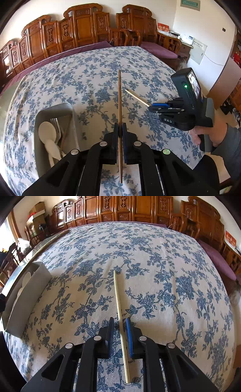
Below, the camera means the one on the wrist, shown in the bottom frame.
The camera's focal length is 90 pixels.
how far away is the blue-and-white floral tablecloth at (165, 271) from the camera in this shot Answer: ~18.0 centimetres
Between the surface at (49, 254) and the surface at (161, 249), what's closest to the camera? Answer: The surface at (161, 249)
How far back from the lens is the pale bamboo chopstick at (119, 307)? Answer: ~14.1 centimetres
How far back from the lens is the surface at (96, 242)? Answer: ~27.6 centimetres
In the actual world, the blue-and-white floral tablecloth at (165, 271) is how far from the pale bamboo chopstick at (119, 307)? Answer: ~13.1 centimetres
how far away is the surface at (96, 242) from the surface at (49, 254) Answer: ~24.1 centimetres
the depth at the surface at (46, 274)? Answer: ~17.7 centimetres
Straight-line distance, the surface at (46, 274) to the surface at (197, 293)? Answer: ~35.9 centimetres
